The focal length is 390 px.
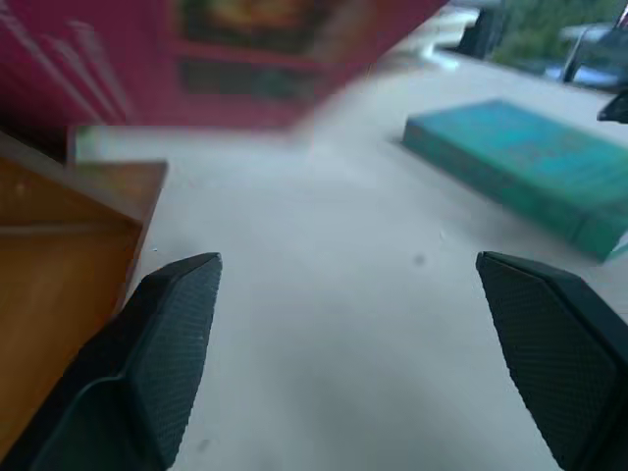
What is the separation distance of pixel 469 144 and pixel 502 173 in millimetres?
56

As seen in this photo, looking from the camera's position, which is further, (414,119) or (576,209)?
(414,119)

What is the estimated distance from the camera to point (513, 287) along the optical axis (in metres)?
0.09

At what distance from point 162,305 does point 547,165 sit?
41.4 centimetres

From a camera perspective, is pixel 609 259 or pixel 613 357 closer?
pixel 613 357

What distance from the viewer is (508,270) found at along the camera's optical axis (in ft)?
0.29

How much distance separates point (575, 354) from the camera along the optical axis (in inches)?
2.58

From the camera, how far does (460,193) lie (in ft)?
1.35

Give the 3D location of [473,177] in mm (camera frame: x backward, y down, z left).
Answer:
(-403, -65, -167)

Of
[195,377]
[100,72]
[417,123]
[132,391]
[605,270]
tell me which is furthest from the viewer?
[417,123]

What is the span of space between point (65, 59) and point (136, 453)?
0.14m

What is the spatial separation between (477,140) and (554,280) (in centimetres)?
38.7

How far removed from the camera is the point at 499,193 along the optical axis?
381 mm

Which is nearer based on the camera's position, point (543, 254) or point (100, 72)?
point (100, 72)

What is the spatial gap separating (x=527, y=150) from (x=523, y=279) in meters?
0.39

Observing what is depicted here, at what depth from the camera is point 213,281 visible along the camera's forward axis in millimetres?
97

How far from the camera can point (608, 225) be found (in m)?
0.30

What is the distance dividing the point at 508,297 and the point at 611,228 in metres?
0.29

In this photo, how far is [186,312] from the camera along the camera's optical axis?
0.08 meters

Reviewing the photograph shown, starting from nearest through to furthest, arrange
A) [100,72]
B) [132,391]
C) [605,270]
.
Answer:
[132,391] → [100,72] → [605,270]

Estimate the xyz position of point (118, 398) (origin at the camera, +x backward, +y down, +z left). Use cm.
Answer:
(-5.8, 2.4, 3.0)

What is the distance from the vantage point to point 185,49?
0.483ft

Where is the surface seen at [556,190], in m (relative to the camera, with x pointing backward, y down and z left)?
(-0.340, -0.043, -0.216)
